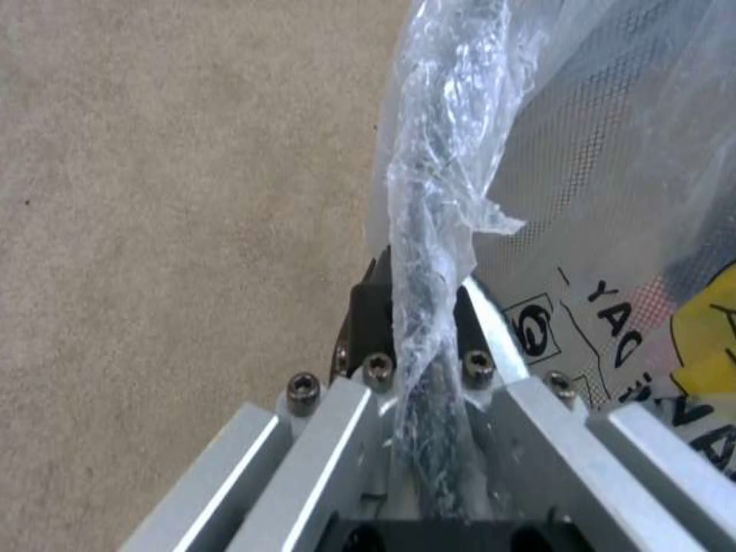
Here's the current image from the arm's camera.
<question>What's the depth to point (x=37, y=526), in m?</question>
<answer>~0.296 m</answer>
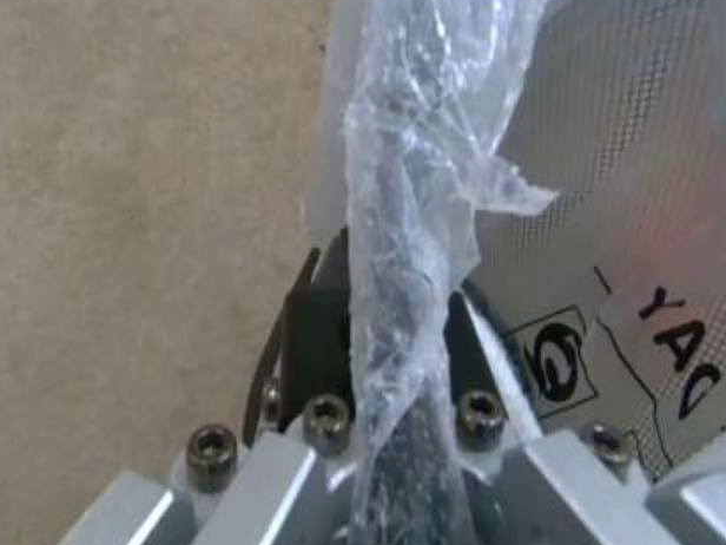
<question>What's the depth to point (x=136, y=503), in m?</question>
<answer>~0.078 m</answer>
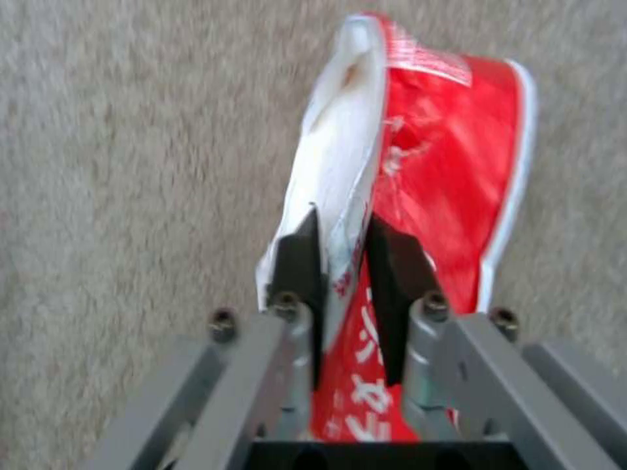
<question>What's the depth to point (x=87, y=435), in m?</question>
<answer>~0.146 m</answer>
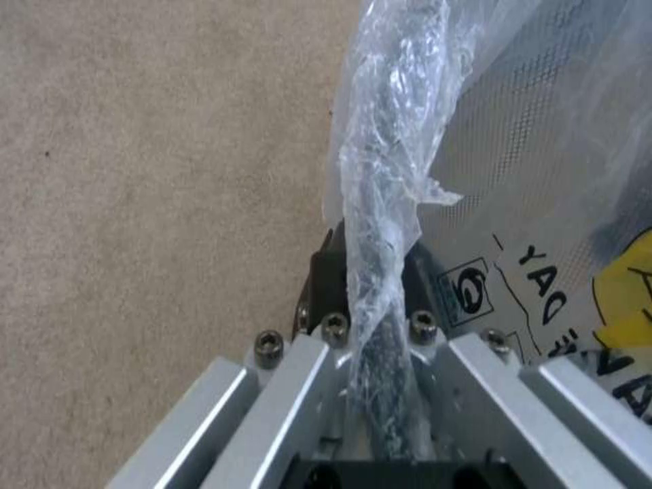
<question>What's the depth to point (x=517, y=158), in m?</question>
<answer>~0.208 m</answer>
